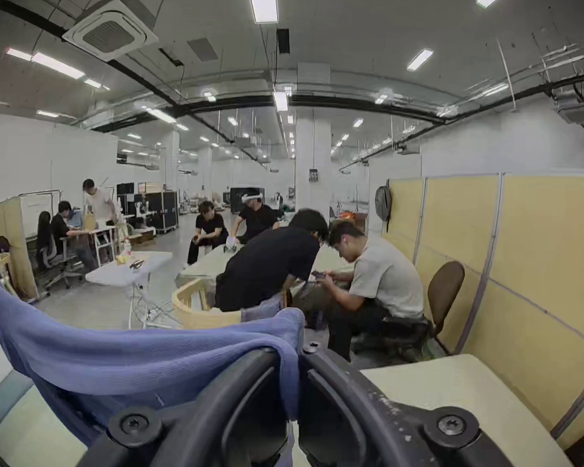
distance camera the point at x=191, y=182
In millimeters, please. 7469 mm.
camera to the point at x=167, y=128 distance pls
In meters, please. 6.419 m.
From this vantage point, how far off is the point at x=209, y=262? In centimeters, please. 215.2 cm.
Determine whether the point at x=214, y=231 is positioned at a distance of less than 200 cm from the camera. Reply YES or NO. NO.
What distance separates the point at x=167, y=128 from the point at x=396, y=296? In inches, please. 323.3 in.
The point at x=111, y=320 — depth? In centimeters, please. 168.9 cm.
